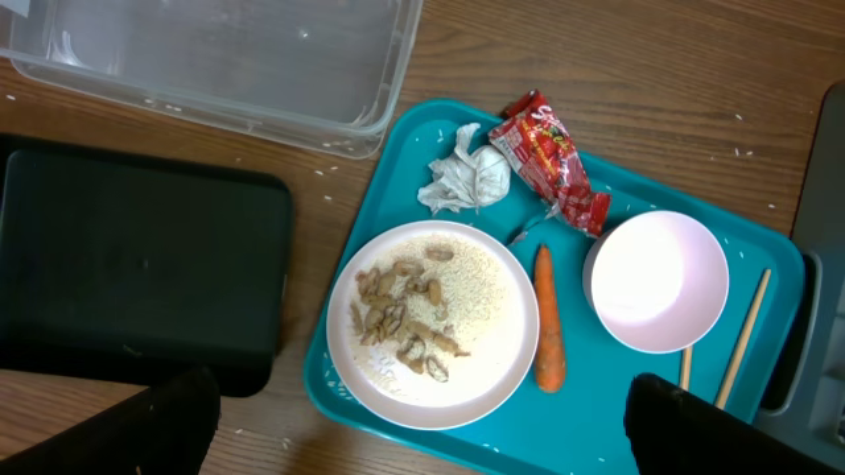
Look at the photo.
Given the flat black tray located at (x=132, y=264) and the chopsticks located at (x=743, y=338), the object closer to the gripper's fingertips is the flat black tray.
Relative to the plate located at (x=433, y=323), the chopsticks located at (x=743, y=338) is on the right in the image.
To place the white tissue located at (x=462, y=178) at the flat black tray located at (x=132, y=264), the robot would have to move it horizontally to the left in the image.
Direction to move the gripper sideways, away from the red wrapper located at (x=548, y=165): left.
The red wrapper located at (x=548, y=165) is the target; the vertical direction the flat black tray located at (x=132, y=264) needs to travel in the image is up.
